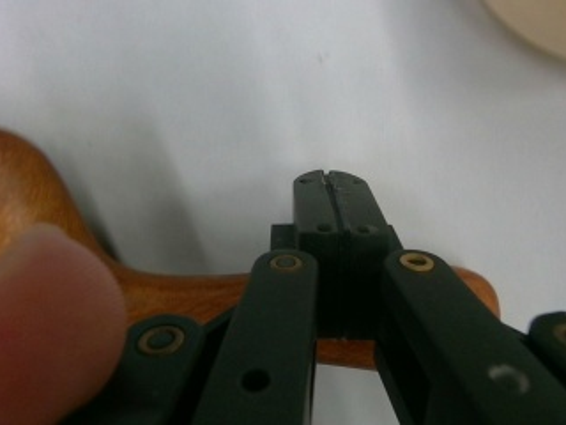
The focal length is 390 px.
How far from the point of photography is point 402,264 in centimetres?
7.4

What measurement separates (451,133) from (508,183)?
2.3cm

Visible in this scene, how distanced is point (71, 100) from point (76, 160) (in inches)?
0.70

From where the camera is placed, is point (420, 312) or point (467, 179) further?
point (467, 179)

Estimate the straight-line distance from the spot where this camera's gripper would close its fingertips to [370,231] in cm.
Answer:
3.2

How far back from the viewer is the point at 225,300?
0.096 meters

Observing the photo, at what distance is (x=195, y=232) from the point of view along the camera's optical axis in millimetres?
117

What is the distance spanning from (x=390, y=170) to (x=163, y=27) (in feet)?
0.261

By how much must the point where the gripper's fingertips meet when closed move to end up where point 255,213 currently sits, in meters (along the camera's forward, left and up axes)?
(0.005, 0.022, 0.006)

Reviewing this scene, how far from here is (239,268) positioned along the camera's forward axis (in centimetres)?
11.8

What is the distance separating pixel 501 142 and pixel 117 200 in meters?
0.118

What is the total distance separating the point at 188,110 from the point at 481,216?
9.5 centimetres

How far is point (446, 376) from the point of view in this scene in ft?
0.166

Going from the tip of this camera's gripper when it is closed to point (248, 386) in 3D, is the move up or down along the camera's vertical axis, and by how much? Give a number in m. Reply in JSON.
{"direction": "down", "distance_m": 0.017}

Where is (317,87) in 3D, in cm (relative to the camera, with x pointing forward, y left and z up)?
(11.4, -1.0, 3.7)

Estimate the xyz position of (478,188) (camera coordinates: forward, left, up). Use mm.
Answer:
(115, -60, 7)

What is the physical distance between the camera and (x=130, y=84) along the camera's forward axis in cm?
11.6

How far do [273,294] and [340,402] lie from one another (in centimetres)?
6.9

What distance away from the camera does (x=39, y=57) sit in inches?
4.57

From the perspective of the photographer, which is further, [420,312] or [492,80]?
[492,80]

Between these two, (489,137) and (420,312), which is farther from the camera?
(489,137)

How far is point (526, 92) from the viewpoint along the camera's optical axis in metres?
0.113

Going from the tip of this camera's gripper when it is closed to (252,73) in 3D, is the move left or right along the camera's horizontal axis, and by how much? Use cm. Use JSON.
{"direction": "left", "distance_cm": 2.3}

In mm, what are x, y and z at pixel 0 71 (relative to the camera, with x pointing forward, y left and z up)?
(117, 83, 42)

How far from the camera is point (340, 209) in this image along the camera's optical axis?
0.287 ft
